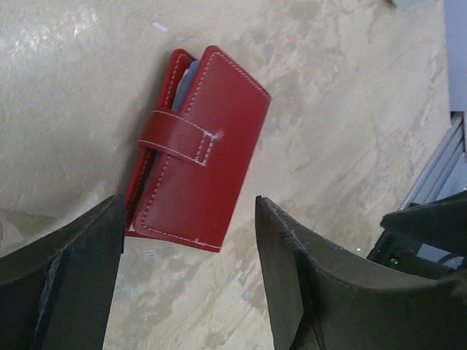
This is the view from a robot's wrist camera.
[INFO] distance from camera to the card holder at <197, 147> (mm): 181
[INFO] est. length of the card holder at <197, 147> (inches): 4
